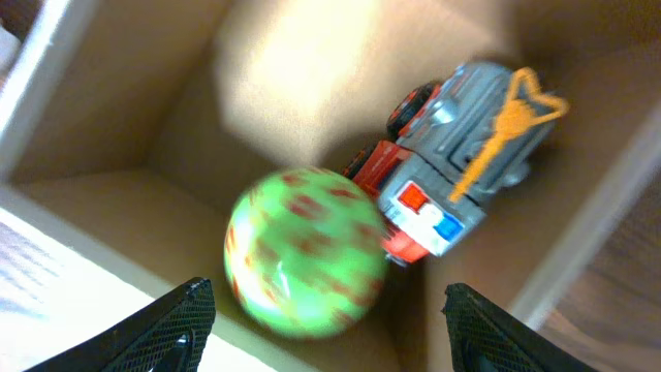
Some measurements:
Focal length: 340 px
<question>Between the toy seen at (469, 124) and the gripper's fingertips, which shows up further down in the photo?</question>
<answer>the gripper's fingertips</answer>
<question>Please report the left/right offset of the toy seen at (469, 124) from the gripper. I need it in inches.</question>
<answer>2.3 right</answer>
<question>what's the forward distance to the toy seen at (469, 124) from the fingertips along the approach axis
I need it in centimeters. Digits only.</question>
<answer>6.3</answer>
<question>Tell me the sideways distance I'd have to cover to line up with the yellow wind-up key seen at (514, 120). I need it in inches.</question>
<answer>2.8 right</answer>
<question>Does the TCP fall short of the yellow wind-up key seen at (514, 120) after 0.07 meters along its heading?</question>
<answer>no</answer>
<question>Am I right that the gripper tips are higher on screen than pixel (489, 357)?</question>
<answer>yes</answer>
